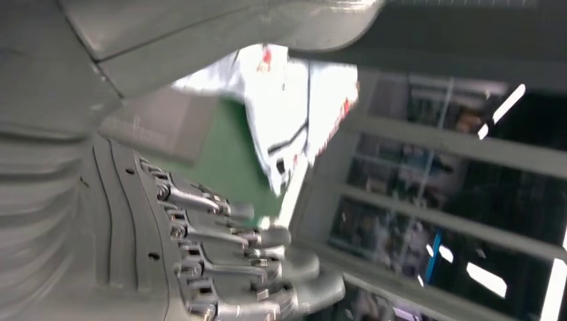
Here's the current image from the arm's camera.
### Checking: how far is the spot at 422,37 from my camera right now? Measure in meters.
0.219 meters

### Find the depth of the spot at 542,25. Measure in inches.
7.6 inches

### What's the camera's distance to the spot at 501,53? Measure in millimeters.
201 millimeters

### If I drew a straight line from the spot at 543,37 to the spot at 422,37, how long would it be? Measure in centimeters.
7.4 centimeters

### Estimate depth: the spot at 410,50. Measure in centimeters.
22.3 centimeters

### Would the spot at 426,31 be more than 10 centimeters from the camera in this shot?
yes

